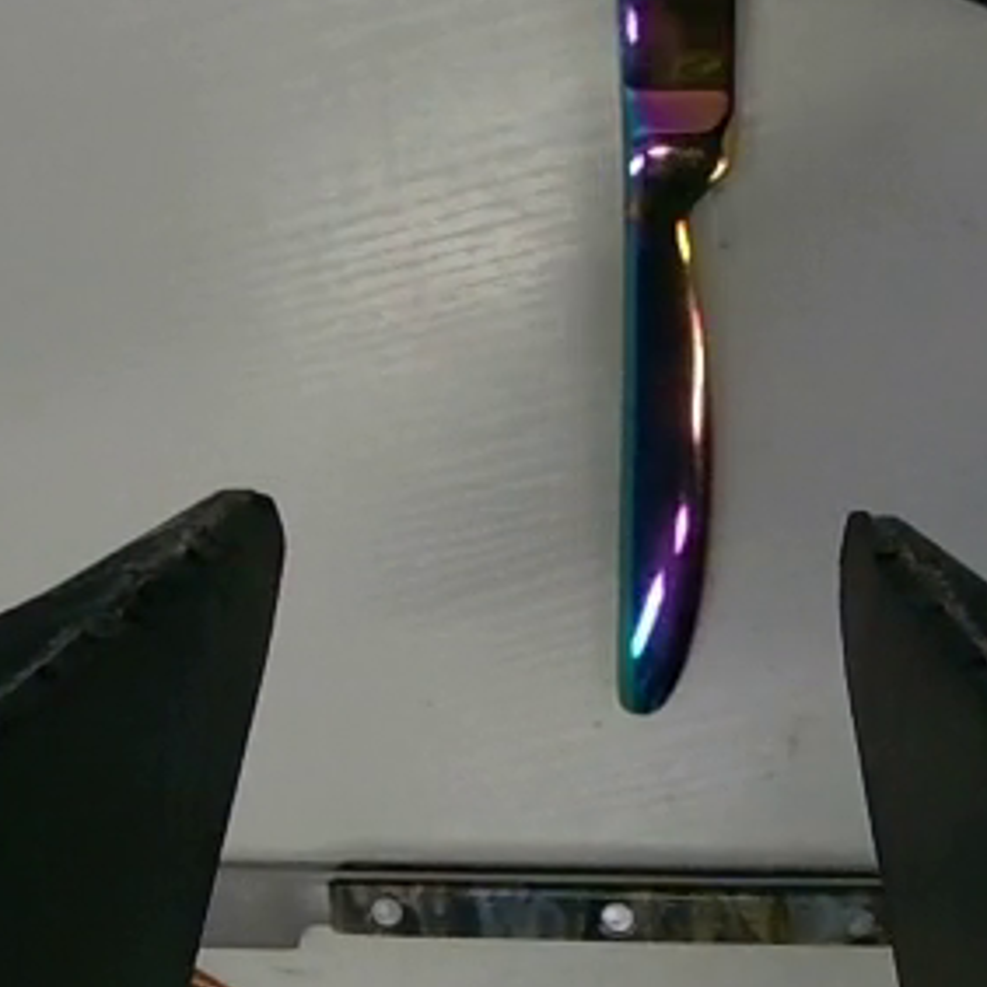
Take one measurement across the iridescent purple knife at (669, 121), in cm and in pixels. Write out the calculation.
Real size ≈ 1.9 cm
Edges: (620, 122), (732, 121)
Apparent size = √((732 - 620)² + (122 - 121)²) = 112 px
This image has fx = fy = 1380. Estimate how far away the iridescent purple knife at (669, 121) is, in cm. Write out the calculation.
Distance = focal length × real size / apparent size = 1380 × 1.9 / 112 = 23.4 cm
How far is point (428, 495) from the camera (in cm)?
26.0
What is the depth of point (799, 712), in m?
0.260
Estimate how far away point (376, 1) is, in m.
0.242
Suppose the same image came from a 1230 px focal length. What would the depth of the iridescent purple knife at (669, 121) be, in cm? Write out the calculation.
Distance = focal length × real size / apparent size = 1230 × 1.9 / 112 = 20.9 cm
